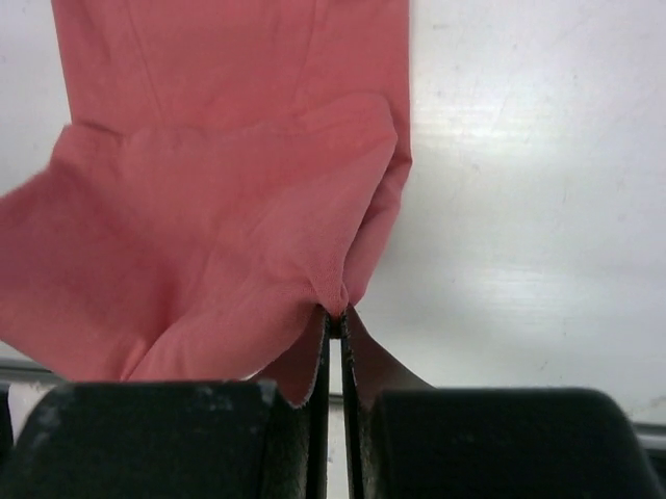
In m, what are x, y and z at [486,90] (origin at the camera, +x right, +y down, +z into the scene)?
(0.099, -0.112, 0.276)

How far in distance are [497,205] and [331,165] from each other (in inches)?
4.71

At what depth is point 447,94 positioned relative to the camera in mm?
280

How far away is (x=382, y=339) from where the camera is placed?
0.311 metres

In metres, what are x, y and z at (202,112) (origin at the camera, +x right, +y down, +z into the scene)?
(-0.102, -0.105, 0.298)

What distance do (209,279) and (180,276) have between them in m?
0.026

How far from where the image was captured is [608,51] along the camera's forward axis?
0.263 meters

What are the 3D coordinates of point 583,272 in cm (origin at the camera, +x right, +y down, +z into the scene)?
(17.0, 1.2, 28.5)

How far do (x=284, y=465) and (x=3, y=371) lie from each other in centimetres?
42.9

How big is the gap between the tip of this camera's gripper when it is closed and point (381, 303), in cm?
16.1

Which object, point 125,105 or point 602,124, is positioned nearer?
point 602,124

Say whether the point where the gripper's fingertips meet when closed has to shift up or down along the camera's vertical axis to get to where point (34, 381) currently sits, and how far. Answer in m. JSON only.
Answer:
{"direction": "down", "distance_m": 0.089}

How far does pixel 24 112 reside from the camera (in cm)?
32.1

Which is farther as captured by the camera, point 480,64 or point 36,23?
point 36,23

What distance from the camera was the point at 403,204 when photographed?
29.4 centimetres

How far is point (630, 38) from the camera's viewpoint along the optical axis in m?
0.261

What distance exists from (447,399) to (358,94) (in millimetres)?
275

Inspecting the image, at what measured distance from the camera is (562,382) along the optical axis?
298 millimetres

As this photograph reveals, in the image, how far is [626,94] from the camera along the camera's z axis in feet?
0.871

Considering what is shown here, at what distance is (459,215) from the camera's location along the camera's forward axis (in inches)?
11.44

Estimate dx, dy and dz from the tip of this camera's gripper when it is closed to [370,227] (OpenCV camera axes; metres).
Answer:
(0.021, -0.037, 0.122)

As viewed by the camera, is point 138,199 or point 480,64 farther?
point 138,199

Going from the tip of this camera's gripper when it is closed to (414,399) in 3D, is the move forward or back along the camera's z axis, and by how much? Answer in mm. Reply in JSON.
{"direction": "back", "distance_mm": 116}

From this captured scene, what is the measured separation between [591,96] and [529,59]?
4.8cm

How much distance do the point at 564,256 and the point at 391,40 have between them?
19.1cm
